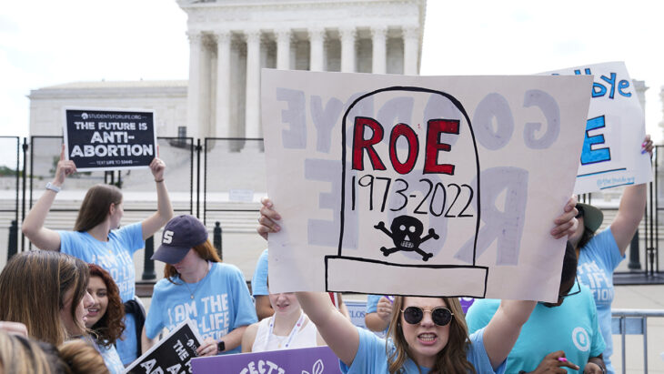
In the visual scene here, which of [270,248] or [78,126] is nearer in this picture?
[270,248]

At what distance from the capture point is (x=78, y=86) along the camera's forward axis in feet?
224

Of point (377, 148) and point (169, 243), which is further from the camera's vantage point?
point (169, 243)

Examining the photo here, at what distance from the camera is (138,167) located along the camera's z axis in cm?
554

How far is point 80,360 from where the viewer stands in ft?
4.17

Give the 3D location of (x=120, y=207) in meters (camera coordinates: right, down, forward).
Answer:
(-1.65, 0.16, 4.03)

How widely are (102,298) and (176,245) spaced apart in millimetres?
500

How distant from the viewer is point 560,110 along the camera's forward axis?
1798mm

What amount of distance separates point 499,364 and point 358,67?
152 feet

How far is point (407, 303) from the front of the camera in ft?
6.91

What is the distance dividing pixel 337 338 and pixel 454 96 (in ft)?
3.30

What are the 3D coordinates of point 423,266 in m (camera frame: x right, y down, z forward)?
(0.34, 0.29, 1.89)

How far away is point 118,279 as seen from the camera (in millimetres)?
3740

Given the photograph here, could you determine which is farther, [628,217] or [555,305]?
[628,217]

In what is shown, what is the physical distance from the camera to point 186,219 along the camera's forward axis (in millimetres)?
3242

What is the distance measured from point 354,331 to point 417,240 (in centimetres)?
46

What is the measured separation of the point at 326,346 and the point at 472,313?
0.74 m

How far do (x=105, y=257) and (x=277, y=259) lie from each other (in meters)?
2.37

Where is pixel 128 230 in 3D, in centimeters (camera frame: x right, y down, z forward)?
(-166, 36, 421)

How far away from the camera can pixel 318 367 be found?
2.45 meters

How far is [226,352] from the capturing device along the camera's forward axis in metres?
3.16

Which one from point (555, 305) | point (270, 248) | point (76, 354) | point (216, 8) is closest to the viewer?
point (76, 354)

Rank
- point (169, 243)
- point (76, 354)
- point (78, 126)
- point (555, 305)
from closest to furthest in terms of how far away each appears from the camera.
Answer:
point (76, 354)
point (555, 305)
point (169, 243)
point (78, 126)
